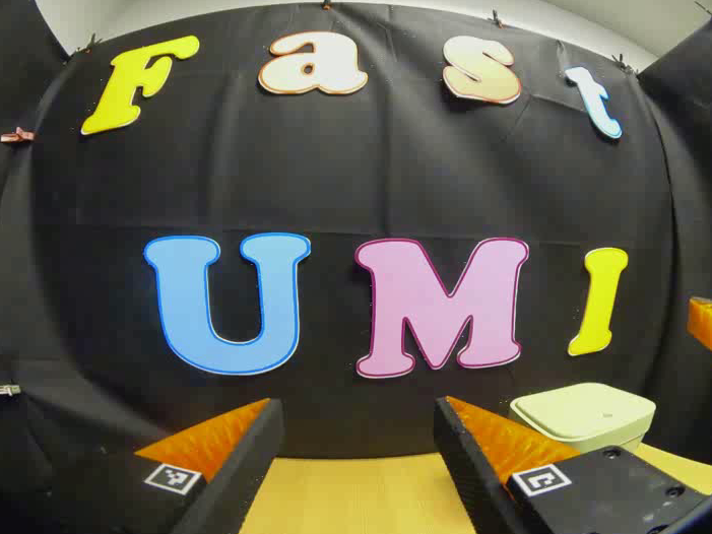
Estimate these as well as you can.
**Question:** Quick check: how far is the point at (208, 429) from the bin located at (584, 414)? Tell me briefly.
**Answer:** Around 50.0 cm.

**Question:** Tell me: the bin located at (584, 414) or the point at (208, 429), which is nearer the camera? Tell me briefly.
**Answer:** Looks like the point at (208, 429).

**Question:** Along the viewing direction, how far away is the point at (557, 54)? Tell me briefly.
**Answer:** Approximately 60.7 cm.

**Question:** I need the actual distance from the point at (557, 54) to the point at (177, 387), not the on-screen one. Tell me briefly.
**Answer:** About 138.8 cm.

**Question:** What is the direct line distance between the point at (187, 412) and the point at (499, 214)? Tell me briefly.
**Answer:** 82.4 cm or so.

